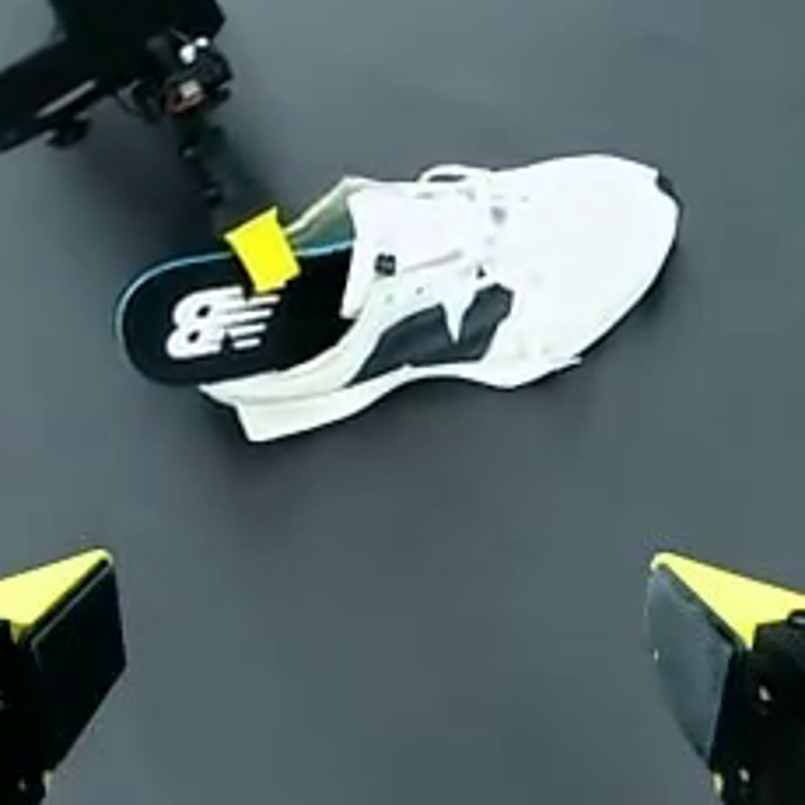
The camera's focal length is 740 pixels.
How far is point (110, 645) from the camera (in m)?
0.10
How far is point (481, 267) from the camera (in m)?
0.37
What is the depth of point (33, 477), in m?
0.45
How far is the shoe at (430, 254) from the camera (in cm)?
39.1
